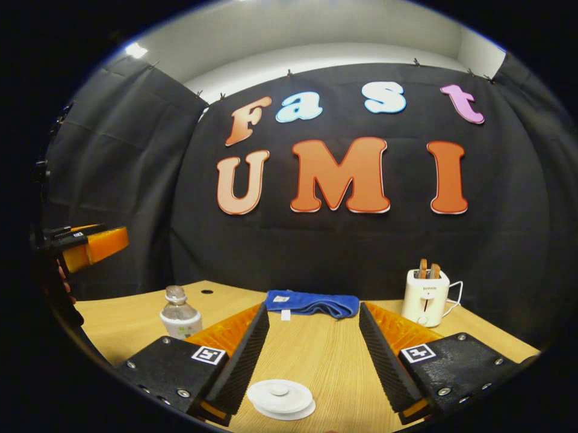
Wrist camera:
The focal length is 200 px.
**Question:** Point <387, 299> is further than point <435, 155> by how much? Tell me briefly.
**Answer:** Relative to point <435, 155>, point <387, 299> is further back by 7.9 centimetres.

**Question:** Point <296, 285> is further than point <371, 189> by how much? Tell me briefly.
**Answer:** Relative to point <371, 189>, point <296, 285> is further back by 9.8 centimetres.

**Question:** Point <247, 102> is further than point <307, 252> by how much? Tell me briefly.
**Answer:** Relative to point <307, 252>, point <247, 102> is further back by 26.3 centimetres.

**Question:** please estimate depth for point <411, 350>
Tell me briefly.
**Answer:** Point <411, 350> has a depth from the camera of 5.6 centimetres.

